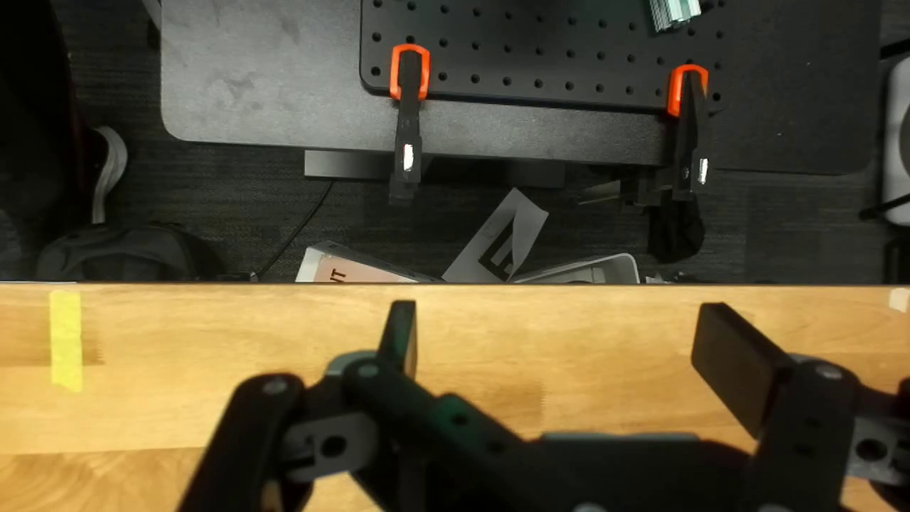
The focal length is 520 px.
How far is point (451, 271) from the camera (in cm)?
127.8
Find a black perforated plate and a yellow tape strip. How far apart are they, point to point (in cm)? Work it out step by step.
Black perforated plate: pixel (548, 52), depth ≈ 48.9 cm
Yellow tape strip: pixel (65, 299), depth ≈ 45.2 cm
Offset across the image ≈ 48.3 cm
Depth offset = 48.9 − 45.2 = 3.7 cm
Straight-line distance = √(offset across the image² + depth offset²) = √(48.3² + 3.7²) = 48.4 cm
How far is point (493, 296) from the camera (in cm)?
50.3
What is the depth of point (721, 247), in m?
1.419
